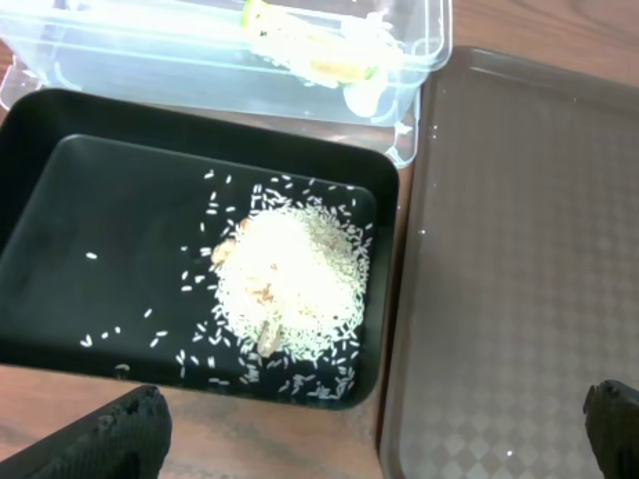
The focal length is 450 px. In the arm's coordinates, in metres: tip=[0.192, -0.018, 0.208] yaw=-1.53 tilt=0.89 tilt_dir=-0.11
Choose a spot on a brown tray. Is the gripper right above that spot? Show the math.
Brown tray: at (574, 280)
Spot straight below the gripper: (309, 433)
Gap right in the image ≈ 0.207 m
Gap up in the image ≈ 0.120 m
Image right, in the arm's axes = (cos(yaw), sin(yaw)) = (cos(-1.53), sin(-1.53)) = (0.041, -0.999)
Image up, in the arm's axes = (-sin(yaw), cos(yaw)) = (0.999, 0.041)
Move = gap right * image right + gap up * image up = 0.207 * (0.041, -0.999) + 0.120 * (0.999, 0.041) = (0.128, -0.202) m
New position = tip + move = (0.192, -0.018) + (0.128, -0.202) = (0.320, -0.220) m
Distance to move = sqrt(0.128^2 + (-0.202)^2) = 0.239 m
Lined up (within 0.02 m)? 0.239 >= 0.02, so no
